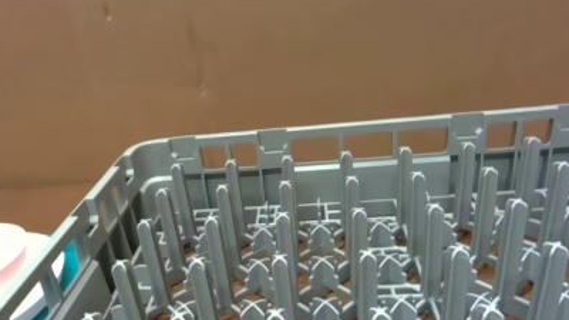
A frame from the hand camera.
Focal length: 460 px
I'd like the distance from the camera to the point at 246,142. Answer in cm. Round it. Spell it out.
forty-seven centimetres
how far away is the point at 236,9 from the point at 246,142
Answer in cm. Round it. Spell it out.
eighteen centimetres
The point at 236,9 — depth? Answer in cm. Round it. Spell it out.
fifty-five centimetres
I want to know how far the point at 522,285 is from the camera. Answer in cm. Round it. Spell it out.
thirty-seven centimetres
